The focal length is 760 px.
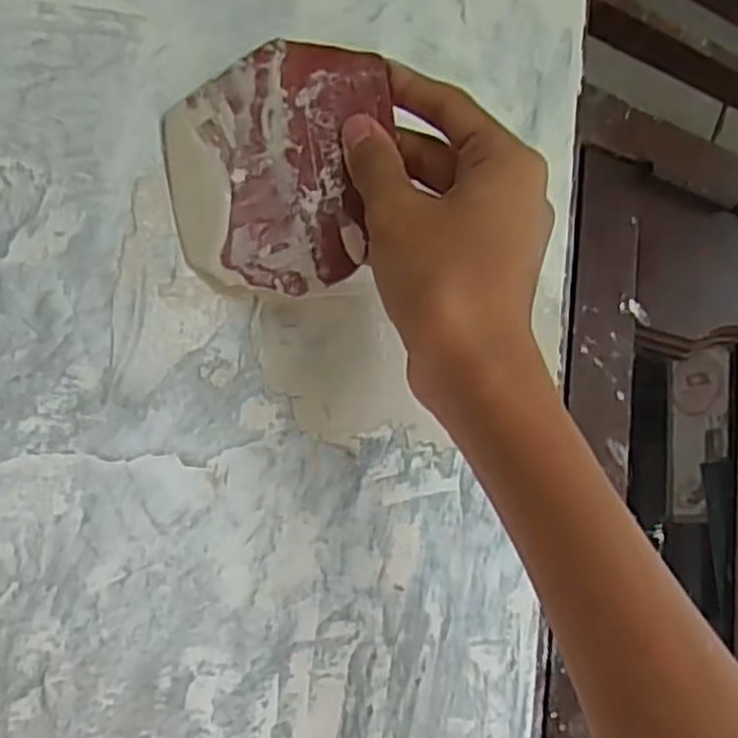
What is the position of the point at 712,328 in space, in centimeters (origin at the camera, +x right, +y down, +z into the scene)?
(23.1, -2.7, 51.3)

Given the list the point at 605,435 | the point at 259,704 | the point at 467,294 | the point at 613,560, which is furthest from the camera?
the point at 605,435

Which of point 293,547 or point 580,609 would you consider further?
point 293,547

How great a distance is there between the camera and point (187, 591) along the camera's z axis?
0.990 feet

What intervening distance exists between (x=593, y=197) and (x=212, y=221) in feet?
0.867

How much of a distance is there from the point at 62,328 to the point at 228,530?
103mm

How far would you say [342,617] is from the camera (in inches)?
13.08

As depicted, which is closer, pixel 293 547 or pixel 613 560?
pixel 613 560

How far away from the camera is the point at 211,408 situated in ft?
1.032

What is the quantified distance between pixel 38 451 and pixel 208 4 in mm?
203

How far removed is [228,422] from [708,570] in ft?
1.175

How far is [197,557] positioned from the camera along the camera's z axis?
12.01 inches

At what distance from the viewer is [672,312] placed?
496 millimetres

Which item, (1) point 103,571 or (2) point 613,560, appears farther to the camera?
(1) point 103,571

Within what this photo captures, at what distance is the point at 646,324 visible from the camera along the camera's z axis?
1.594 feet

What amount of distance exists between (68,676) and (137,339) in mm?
128

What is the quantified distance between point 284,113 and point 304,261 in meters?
0.061

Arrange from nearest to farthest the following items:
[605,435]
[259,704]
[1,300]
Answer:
[1,300] → [259,704] → [605,435]

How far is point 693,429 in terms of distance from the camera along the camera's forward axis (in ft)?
1.710

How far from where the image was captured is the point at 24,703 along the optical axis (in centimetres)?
27.1

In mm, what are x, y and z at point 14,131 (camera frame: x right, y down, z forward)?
(-135, -91, 290)

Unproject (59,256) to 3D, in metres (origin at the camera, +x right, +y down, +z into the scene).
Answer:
(-0.119, -0.043, 0.293)

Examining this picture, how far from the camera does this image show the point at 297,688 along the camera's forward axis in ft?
1.046
